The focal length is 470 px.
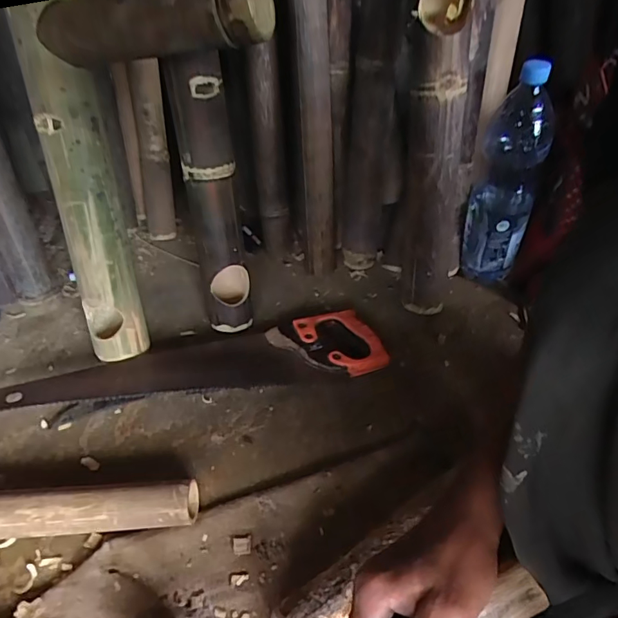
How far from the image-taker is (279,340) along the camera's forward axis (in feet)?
2.17

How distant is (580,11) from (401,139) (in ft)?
1.52

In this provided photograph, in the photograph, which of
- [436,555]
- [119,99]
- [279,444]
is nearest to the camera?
[436,555]

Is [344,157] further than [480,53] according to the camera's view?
Yes

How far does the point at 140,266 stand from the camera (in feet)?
2.68

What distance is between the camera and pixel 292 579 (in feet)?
1.61

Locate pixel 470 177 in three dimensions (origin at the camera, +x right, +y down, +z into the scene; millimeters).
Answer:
(244, -199, 713)

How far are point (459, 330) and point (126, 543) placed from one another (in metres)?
0.52

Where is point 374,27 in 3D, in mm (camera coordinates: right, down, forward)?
(88, -378, 632)

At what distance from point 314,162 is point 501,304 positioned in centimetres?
36.9

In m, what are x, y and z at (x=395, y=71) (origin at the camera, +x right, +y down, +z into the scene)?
(0.122, -0.335, 0.665)

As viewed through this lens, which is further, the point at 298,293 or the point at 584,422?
the point at 298,293

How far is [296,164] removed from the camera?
2.814ft

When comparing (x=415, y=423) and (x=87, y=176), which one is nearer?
(x=87, y=176)

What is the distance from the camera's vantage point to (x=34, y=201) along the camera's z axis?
3.071 ft

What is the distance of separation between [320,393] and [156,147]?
0.49m

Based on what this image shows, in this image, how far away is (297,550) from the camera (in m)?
0.51

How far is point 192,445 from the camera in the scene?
0.60 metres

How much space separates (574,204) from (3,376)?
83.9cm

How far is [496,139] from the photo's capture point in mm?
673

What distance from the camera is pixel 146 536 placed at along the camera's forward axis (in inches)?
20.05

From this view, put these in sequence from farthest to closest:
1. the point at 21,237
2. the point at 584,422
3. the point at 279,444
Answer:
1. the point at 21,237
2. the point at 279,444
3. the point at 584,422

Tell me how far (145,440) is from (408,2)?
67.0cm
